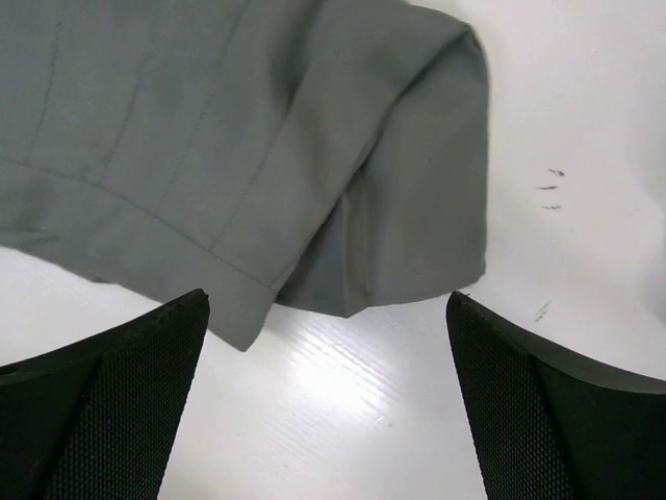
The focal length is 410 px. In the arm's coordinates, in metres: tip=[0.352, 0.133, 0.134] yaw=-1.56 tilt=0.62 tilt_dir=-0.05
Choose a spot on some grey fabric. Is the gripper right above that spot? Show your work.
Grey fabric: at (185, 140)
Where the gripper would land: (325, 237)
Offset right in the picture ≈ -0.078 m
Offset up in the picture ≈ 0.057 m
Picture right, in the arm's axes = (cos(yaw), sin(yaw)) = (cos(-1.56), sin(-1.56)) = (0.011, -1.000)
Picture up, in the arm's axes = (-sin(yaw), cos(yaw)) = (1.000, 0.011)
Move = offset right * picture right + offset up * picture up = -0.078 * (0.011, -1.000) + 0.057 * (1.000, 0.011) = (0.056, 0.079) m
Target = tip + move = (0.352, 0.133) + (0.056, 0.079) = (0.408, 0.212) m
Length of the move = sqrt(0.056^2 + 0.079^2) = 0.097 m
Lined up (within 0.02 m)? 0.097 >= 0.02, so no
